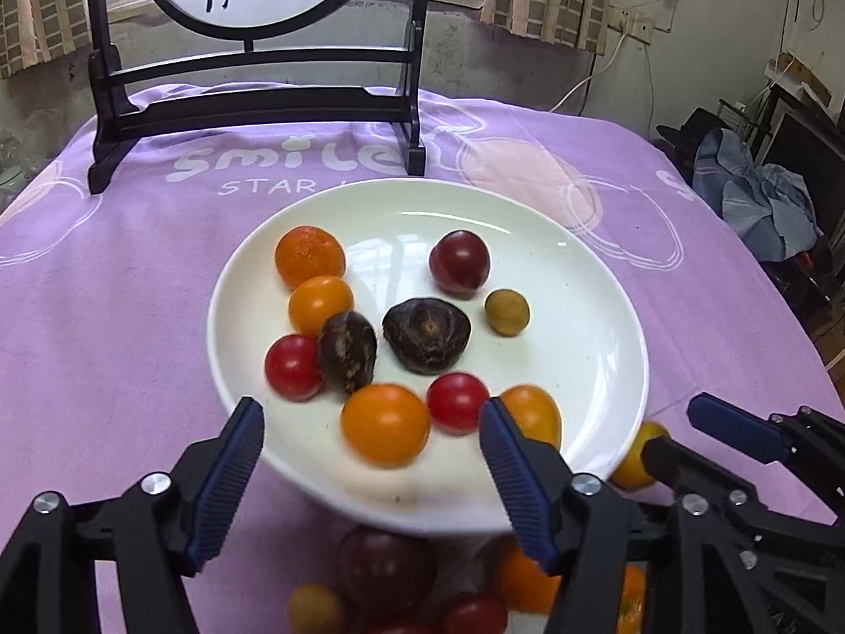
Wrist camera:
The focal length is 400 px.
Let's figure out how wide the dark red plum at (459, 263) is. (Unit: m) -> It measures about 0.040 m.
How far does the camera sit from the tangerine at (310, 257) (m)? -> 0.230 m.
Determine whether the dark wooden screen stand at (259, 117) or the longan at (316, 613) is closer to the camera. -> The longan is nearer.
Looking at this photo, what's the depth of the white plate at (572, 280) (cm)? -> Looks like 25.9 cm.
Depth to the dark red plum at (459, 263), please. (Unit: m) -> 0.236 m from the camera.
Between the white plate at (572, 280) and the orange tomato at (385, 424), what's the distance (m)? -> Approximately 0.183 m.
